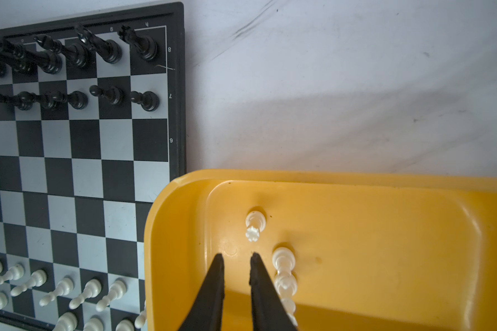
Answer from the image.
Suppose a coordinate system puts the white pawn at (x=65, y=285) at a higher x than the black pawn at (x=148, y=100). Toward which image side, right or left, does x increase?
Left
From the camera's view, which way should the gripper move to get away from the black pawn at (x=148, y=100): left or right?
Right
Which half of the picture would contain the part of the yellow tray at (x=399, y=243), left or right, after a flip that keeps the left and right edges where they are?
Right
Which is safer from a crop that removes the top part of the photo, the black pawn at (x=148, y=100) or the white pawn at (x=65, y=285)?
The white pawn
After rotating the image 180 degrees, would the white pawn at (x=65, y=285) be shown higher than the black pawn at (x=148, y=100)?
Yes
